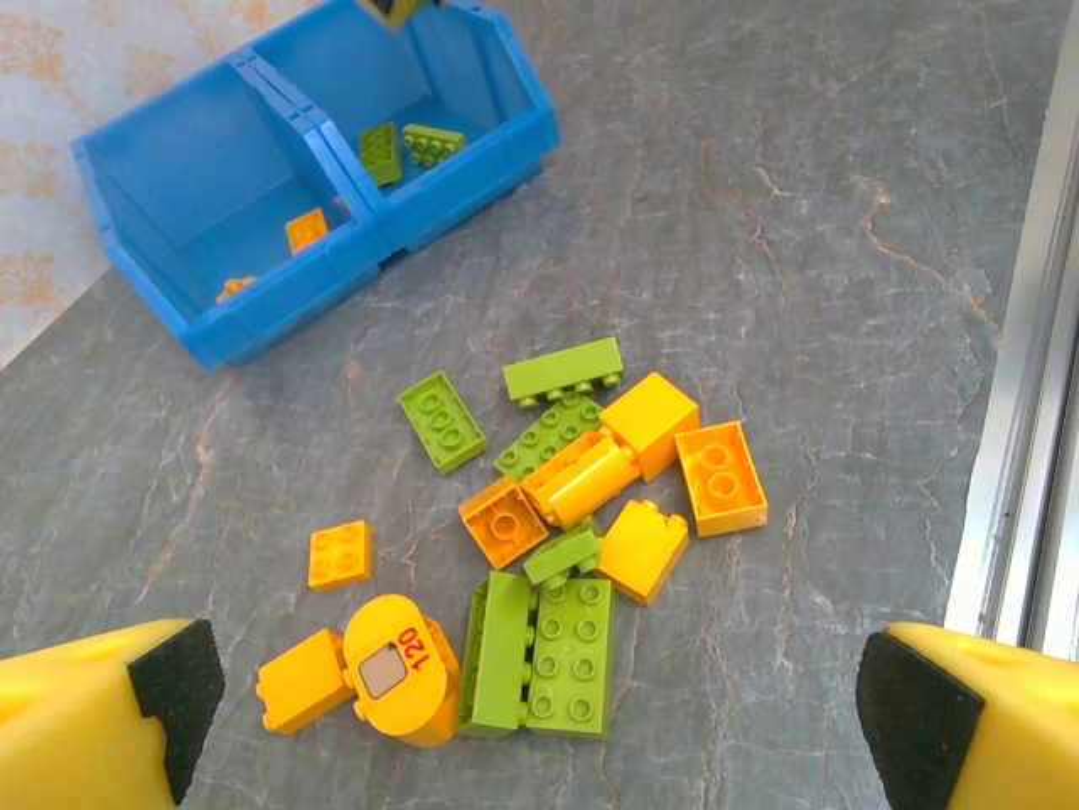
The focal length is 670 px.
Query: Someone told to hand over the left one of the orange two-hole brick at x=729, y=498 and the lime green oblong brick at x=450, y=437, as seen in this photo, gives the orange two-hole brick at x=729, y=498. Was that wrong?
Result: Yes
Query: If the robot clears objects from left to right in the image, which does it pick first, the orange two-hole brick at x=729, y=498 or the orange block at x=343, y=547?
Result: The orange block
